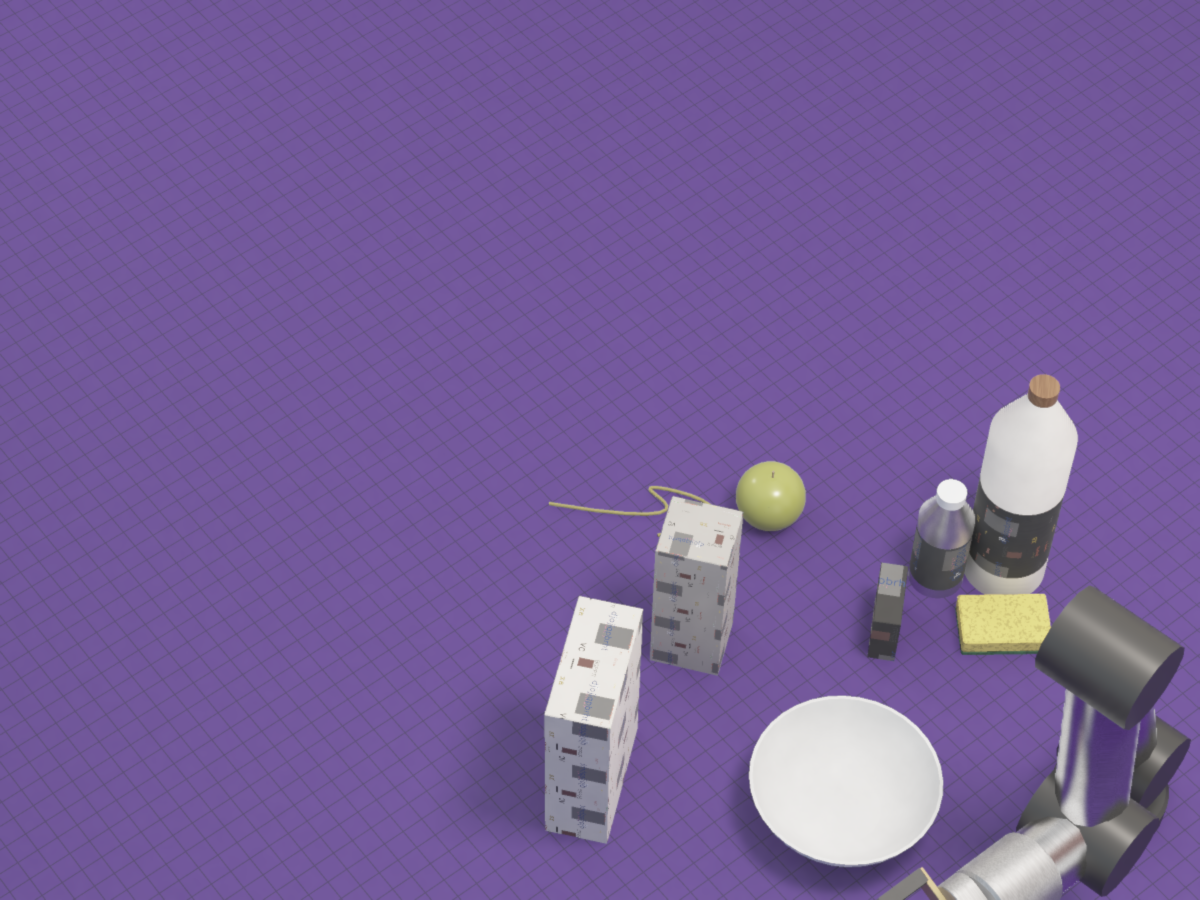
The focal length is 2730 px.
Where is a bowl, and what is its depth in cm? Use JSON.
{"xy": [846, 781], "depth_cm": 276.8}
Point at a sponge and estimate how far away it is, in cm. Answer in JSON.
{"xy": [1001, 623], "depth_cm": 286.0}
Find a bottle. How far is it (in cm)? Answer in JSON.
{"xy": [942, 542], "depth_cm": 282.7}
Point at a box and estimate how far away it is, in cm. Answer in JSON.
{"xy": [592, 719], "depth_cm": 255.4}
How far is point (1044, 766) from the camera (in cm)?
278.6
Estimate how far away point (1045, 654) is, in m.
2.39
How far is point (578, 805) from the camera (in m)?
2.68
